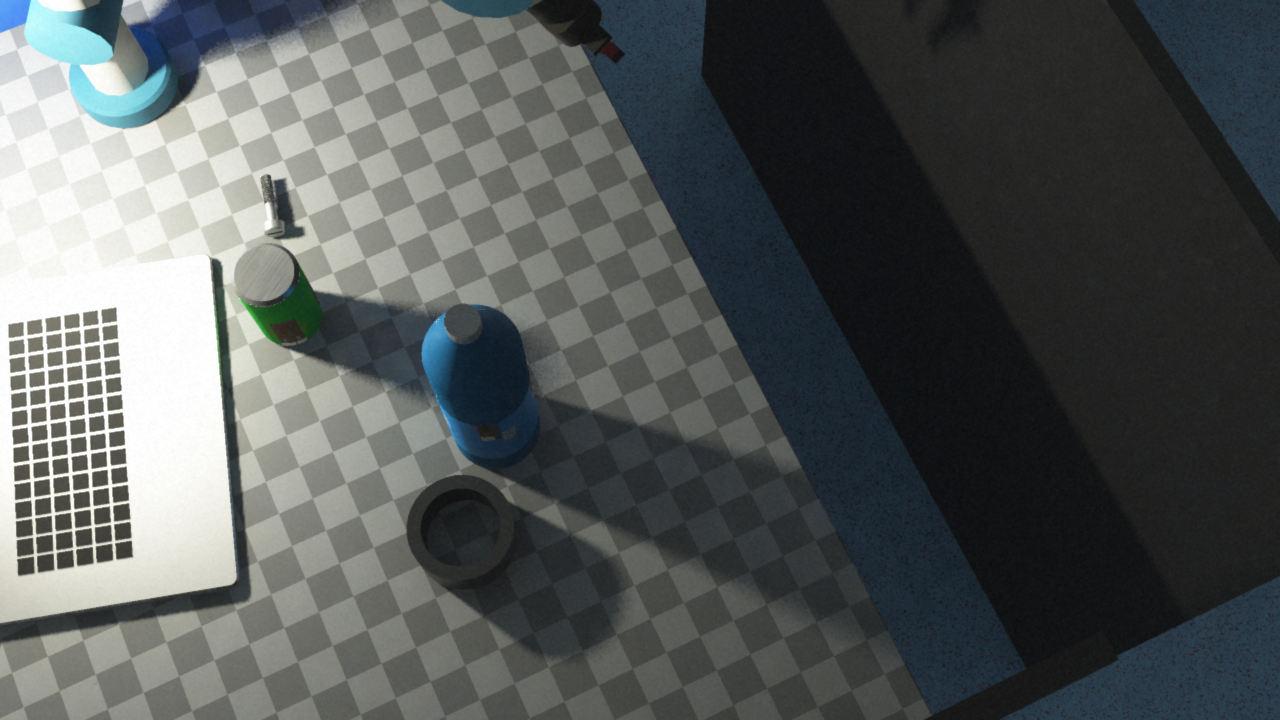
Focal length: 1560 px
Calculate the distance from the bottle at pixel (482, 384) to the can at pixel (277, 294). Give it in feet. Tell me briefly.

Roughly 1 ft in a straight line.

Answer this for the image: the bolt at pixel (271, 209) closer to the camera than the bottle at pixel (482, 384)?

No.

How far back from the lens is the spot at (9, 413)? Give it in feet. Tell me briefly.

About 5 ft from the camera.

